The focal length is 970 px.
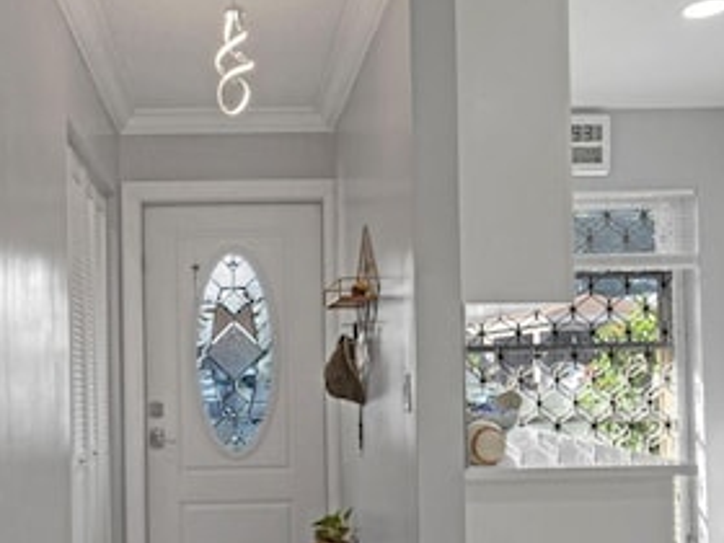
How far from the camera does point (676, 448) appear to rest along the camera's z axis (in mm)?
5135

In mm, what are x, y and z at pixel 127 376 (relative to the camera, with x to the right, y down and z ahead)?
(-1134, 506, 4574)

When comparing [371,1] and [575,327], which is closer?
[371,1]

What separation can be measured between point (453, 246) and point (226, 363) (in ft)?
7.42

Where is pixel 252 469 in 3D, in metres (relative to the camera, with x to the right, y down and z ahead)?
(-0.55, 0.99, 4.77)

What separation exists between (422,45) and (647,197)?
2637 millimetres

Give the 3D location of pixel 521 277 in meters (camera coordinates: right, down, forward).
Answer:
(0.45, 0.03, 2.94)

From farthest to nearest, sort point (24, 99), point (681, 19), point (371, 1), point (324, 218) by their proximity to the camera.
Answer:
point (324, 218)
point (681, 19)
point (371, 1)
point (24, 99)

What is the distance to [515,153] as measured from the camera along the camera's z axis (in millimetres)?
2977

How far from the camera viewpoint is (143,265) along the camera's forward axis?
15.7ft

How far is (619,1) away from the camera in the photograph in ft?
12.7

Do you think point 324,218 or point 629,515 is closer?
point 629,515

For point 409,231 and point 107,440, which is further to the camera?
point 107,440

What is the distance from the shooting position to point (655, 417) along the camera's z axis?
5.12 m

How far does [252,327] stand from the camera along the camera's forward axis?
15.9 ft

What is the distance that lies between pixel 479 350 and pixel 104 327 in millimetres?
1881

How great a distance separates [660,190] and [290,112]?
1891 mm

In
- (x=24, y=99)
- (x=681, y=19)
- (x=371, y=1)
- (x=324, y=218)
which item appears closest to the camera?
(x=24, y=99)

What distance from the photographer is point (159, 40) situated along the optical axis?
3766 mm

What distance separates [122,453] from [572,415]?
2254mm

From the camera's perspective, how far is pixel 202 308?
4834mm

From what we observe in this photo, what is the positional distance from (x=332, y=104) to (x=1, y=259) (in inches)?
100

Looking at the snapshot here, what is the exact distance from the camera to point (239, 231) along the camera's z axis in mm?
4892
